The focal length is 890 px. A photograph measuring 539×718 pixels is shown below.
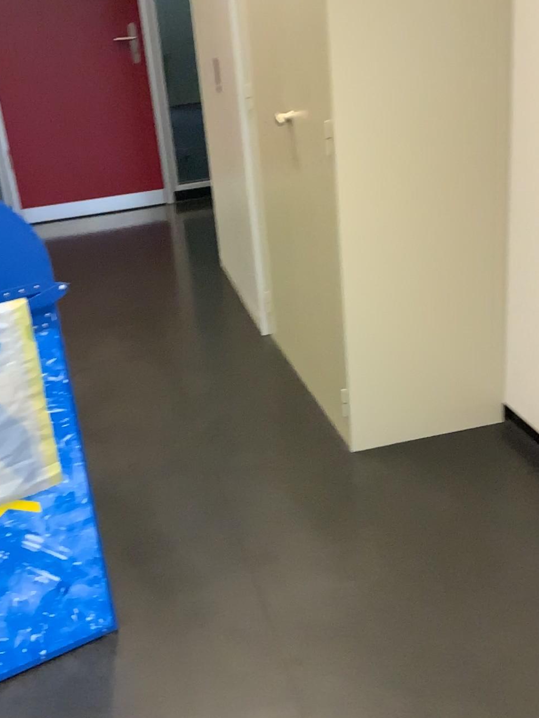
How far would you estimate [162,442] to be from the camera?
9.40 feet

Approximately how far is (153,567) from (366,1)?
1.54 metres

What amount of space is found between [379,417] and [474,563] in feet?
2.07

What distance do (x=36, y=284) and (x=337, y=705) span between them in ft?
3.41

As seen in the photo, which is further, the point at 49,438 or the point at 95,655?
the point at 95,655

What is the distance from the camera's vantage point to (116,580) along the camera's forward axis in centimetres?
225

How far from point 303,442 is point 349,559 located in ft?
2.02

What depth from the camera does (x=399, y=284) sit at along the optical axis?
256 cm

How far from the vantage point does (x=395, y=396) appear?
2.71 metres

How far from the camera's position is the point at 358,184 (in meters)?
2.40

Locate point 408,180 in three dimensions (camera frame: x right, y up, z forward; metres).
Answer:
(0.38, 0.49, 2.44)

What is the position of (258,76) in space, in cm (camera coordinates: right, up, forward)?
(-4, 97, 302)

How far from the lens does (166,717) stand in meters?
1.83

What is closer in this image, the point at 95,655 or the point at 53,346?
the point at 53,346

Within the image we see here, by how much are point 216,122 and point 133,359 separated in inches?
46.0

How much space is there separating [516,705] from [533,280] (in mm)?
1168

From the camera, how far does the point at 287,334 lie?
3.31 metres

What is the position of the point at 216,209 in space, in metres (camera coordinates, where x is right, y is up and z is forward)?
(-0.25, 0.71, 4.19)

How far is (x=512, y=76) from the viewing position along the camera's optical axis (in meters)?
2.38

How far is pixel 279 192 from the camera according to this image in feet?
10.1
